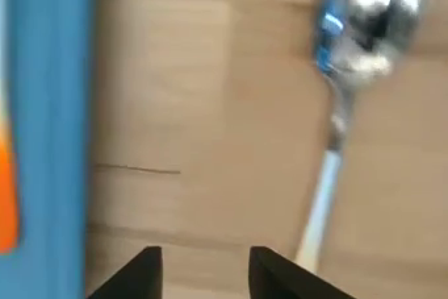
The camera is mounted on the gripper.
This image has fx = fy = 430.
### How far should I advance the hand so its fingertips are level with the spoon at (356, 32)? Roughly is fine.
2 in

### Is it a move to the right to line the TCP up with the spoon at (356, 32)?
yes

